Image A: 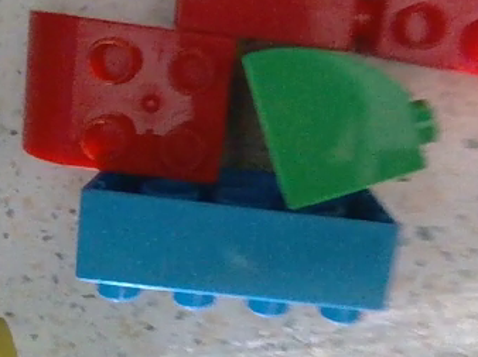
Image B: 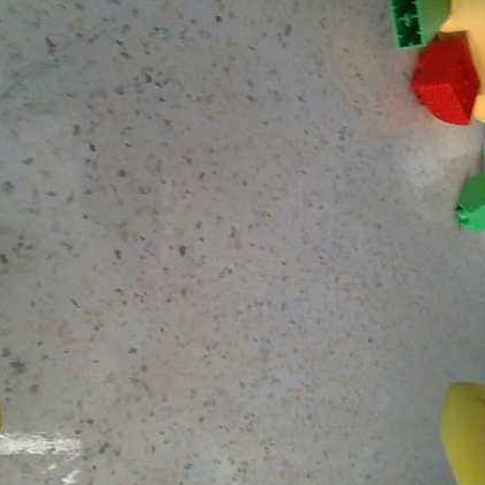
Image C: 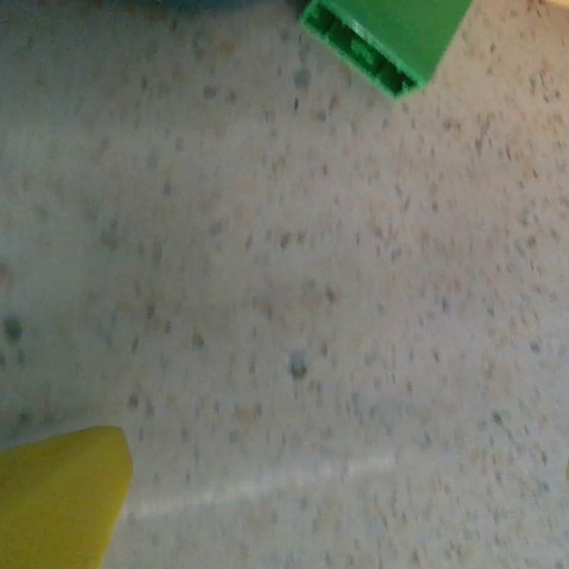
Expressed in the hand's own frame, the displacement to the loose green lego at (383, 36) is 0.7cm right, 7.6cm up and 4.8cm forward.
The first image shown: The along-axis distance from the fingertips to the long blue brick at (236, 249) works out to 2.0cm.
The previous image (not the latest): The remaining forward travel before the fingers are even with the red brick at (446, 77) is 21.1cm.
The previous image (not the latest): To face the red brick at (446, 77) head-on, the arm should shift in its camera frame up.
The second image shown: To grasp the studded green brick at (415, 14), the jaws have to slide right.
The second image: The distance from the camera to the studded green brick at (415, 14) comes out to 24.2cm.
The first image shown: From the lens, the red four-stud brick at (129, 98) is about 11.4cm away.
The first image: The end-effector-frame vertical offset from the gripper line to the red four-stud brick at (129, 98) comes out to 3.0cm up.
